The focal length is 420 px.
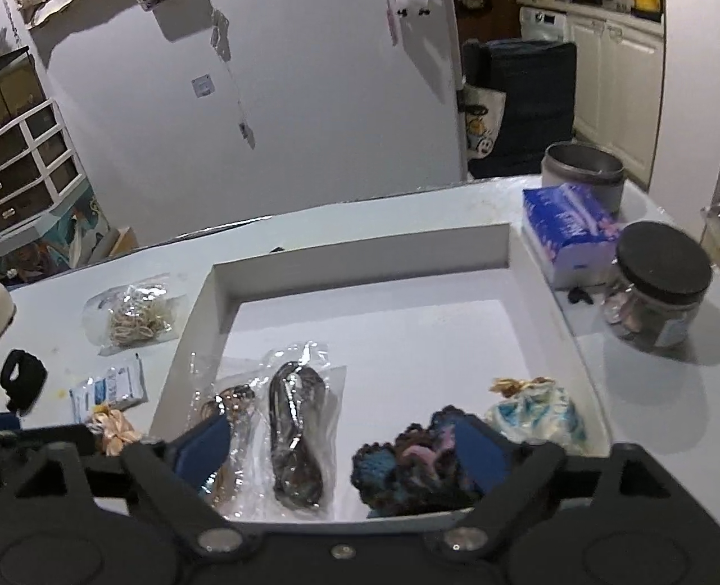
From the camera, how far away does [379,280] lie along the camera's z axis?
435 mm

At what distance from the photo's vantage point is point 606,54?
1.61 meters

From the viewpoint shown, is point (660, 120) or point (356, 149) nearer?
point (356, 149)

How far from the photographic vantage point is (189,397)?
0.34 metres

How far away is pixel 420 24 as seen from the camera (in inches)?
35.71

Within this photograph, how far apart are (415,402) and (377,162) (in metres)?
0.96

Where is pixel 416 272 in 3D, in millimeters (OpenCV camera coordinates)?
(58, -21, 430)

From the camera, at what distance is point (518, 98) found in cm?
108.9

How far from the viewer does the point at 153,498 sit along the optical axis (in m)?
0.06

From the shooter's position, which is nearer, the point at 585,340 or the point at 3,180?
the point at 585,340

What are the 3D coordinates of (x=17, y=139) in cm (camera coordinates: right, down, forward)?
(-89.2, -42.5, 76.7)

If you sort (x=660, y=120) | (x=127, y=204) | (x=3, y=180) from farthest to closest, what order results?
(x=660, y=120) > (x=127, y=204) > (x=3, y=180)

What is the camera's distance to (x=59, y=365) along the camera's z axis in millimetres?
427

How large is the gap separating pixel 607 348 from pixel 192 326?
381 mm

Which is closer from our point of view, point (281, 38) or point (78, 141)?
point (281, 38)

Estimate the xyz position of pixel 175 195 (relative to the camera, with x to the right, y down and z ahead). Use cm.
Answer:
(-56.6, -30.5, 117.8)

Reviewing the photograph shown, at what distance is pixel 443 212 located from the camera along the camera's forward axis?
0.52 metres

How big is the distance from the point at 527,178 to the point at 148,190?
1.09 metres

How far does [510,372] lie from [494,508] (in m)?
0.28

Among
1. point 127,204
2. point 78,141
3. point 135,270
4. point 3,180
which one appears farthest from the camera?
point 127,204

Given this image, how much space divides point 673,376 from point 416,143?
992 mm

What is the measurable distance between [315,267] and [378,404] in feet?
0.55

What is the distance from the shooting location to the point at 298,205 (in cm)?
123.3
